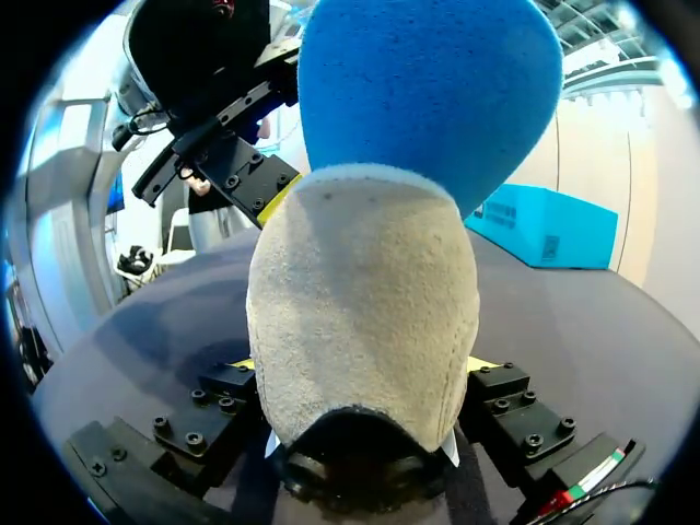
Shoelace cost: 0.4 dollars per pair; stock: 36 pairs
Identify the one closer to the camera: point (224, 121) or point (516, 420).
point (516, 420)
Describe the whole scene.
A wide-angle camera looks over a grey surface, with black gripper parts around a beige, suede-like object with a rounded end. A rounded blue piece rises behind it, and a bright blue-green box sits to the right. The background is a bright indoor space with pale wall panels and part of a person on the left.
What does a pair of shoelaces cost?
A pair of shoelaces costs 0.4 dollars.
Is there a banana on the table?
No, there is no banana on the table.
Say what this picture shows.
A close-up of a beige, suede-like item and a rounded blue piece between black mechanical gripper parts, above a grey surface in a bright room.
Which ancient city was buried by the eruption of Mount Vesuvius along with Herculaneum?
Pompeii
